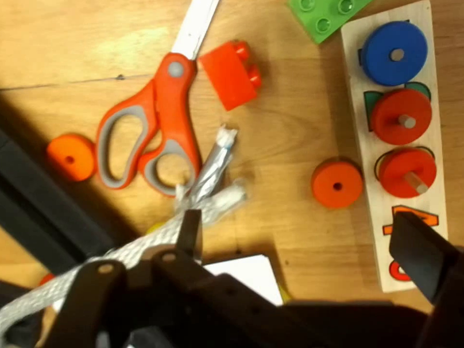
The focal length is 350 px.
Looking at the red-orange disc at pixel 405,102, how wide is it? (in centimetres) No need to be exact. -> 4
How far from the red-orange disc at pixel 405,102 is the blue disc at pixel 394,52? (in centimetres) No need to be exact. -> 3
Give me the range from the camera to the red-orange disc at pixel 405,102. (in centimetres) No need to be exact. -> 23
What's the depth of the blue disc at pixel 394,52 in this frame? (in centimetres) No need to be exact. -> 22
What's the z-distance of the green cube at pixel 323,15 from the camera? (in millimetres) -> 215
